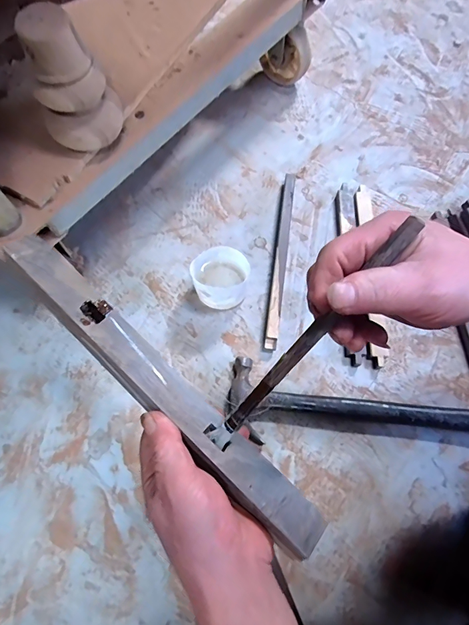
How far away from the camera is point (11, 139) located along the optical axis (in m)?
0.532

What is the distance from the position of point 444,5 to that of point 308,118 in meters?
0.518

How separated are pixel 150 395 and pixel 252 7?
68.8cm

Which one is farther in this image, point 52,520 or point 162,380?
point 52,520

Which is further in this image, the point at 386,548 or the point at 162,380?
the point at 386,548

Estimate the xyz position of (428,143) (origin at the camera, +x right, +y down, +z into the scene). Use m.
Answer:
(0.412, -0.358, 0.799)

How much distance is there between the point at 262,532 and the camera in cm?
25.9

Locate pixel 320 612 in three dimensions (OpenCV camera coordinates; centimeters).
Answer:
(12.0, 41.8, 52.5)

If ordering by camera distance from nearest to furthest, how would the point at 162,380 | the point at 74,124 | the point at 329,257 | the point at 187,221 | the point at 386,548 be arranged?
the point at 329,257 < the point at 162,380 < the point at 74,124 < the point at 386,548 < the point at 187,221

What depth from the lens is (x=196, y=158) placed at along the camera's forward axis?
0.797 meters

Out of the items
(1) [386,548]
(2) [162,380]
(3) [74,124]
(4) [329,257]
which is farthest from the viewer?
(1) [386,548]

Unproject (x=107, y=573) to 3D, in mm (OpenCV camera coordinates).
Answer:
(-183, 377, 544)

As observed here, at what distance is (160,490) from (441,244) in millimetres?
228

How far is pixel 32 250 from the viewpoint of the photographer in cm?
31.3

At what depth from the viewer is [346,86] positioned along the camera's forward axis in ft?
2.821

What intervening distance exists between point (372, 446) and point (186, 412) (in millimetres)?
428

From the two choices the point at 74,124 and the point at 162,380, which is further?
the point at 74,124

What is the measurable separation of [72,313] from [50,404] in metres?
0.408

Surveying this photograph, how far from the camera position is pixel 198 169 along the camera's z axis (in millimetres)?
789

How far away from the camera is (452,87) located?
0.857 meters

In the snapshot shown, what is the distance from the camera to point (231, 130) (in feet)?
2.658

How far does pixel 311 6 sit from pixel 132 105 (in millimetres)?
436

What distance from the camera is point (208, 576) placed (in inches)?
8.63
